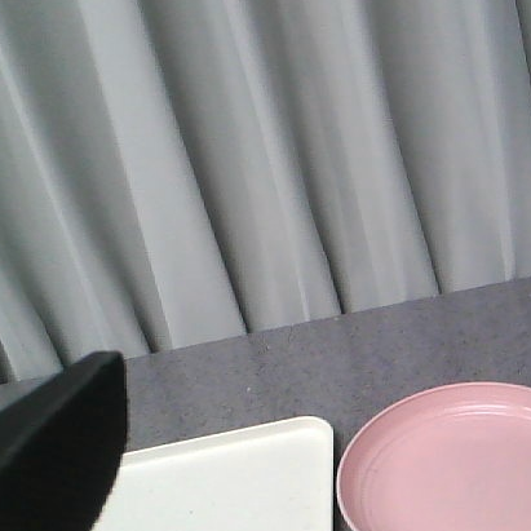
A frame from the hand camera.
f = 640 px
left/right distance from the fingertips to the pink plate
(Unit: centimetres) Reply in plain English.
8.1 cm right.

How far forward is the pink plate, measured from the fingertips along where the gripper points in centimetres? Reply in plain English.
29.3 cm in the pointing direction.

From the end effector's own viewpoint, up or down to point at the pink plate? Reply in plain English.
I'd say down.

